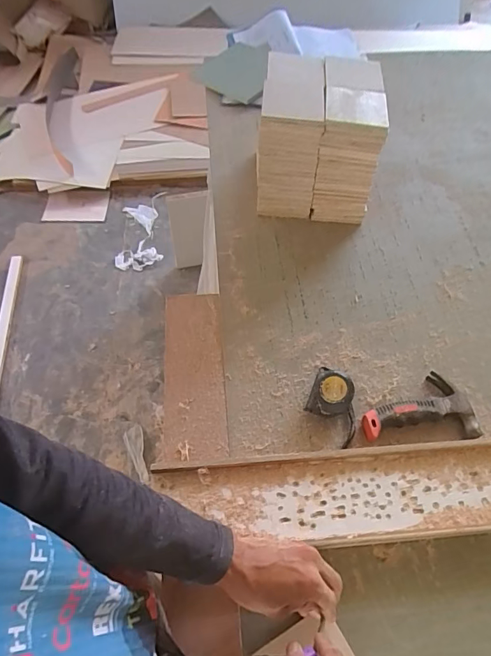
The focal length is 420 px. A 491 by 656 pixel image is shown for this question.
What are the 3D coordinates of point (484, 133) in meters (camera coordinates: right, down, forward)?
(0.519, -0.419, 0.931)

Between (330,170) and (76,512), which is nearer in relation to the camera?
(76,512)

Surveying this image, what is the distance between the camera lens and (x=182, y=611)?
0.451 meters

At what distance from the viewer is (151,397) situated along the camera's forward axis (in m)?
1.455

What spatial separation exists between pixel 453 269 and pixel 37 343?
4.651 feet

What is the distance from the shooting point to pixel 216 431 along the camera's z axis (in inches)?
22.90

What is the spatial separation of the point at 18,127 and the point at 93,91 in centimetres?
45.1

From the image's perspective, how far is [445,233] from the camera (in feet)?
2.582

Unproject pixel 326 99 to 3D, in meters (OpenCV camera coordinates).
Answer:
(0.126, -0.355, 0.676)

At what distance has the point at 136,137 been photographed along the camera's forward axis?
6.393 feet

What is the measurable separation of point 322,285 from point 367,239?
0.141m

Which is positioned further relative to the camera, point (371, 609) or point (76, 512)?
point (371, 609)

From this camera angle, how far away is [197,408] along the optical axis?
0.601m

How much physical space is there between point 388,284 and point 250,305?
0.800ft

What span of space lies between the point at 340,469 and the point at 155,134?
1.856m

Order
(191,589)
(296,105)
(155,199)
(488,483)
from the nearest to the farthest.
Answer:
(191,589) → (488,483) → (296,105) → (155,199)

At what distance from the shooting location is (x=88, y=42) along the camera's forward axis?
6.828 ft

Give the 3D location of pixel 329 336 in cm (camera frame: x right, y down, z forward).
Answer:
(13.4, 1.5, 66.7)

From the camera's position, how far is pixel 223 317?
0.687 m

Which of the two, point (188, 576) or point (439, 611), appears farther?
point (439, 611)

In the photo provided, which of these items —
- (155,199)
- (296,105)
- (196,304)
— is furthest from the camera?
(155,199)

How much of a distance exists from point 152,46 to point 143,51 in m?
0.047

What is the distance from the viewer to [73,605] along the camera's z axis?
1.018ft
